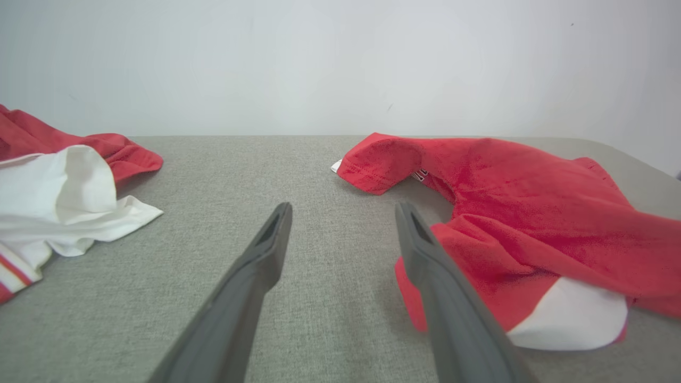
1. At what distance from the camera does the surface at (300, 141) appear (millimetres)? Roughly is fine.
355
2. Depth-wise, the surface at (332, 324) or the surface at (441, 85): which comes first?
surface at (332, 324)
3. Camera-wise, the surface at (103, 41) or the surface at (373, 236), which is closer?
surface at (373, 236)
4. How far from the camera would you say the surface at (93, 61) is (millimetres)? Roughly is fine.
404
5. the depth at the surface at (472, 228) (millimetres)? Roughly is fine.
158
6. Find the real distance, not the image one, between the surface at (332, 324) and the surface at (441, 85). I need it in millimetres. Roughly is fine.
546
